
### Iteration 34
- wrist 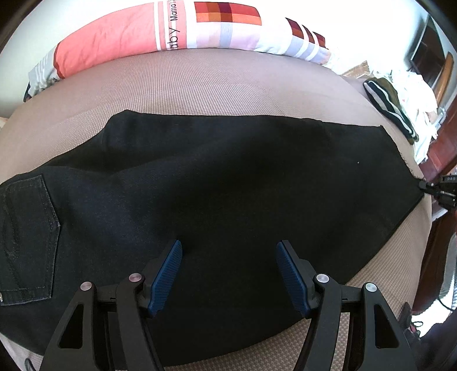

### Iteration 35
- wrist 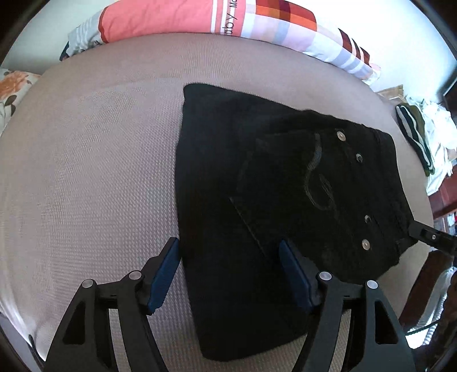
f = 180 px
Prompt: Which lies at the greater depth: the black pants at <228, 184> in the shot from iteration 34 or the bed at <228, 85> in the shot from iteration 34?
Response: bed

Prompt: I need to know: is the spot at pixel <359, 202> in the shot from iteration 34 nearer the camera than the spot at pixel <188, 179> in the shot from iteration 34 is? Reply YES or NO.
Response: NO

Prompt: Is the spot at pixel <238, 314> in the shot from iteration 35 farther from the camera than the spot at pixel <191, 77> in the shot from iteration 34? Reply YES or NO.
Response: NO

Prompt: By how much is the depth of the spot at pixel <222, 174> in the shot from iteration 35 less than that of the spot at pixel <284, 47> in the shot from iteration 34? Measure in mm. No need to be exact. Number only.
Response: 275

